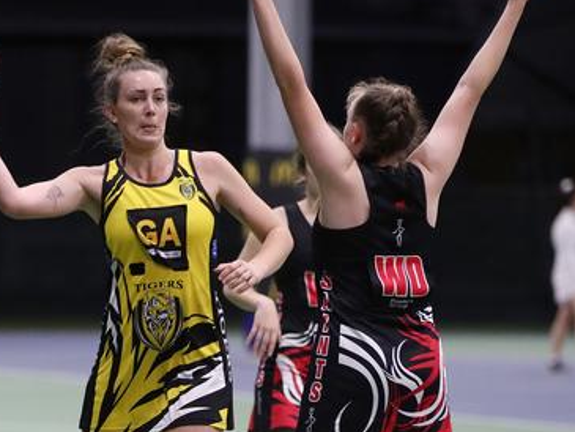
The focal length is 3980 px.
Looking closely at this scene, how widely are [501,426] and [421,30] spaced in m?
36.2

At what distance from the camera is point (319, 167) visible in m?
12.6

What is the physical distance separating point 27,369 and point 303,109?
1230 inches

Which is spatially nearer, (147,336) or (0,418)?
(147,336)

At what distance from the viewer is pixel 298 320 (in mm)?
17647

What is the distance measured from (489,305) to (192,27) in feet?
24.4

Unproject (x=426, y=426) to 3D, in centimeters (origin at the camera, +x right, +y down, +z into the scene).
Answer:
(45, 68, 1280)

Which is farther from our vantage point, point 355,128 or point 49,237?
point 49,237

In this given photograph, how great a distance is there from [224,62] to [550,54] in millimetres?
7066

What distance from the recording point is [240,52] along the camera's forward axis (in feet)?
227

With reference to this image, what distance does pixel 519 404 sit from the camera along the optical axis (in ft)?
118

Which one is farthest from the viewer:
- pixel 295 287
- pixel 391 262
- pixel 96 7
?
pixel 96 7

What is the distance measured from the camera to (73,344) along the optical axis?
2061 inches

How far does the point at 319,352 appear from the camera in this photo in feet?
42.4

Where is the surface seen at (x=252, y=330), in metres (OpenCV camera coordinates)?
(-0.13, 0.42, 14.61)

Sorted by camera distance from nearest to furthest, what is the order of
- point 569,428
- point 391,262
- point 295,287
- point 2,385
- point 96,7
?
point 391,262 < point 295,287 < point 569,428 < point 2,385 < point 96,7

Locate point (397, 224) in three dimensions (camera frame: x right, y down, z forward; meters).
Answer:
(0.35, 0.03, 12.79)

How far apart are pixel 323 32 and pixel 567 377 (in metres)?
26.6

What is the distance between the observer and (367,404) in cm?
1272

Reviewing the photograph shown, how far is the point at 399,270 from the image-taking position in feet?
41.8

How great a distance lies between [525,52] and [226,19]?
6355 millimetres

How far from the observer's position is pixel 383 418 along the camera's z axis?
41.7 ft

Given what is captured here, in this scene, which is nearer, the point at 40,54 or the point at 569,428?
the point at 569,428
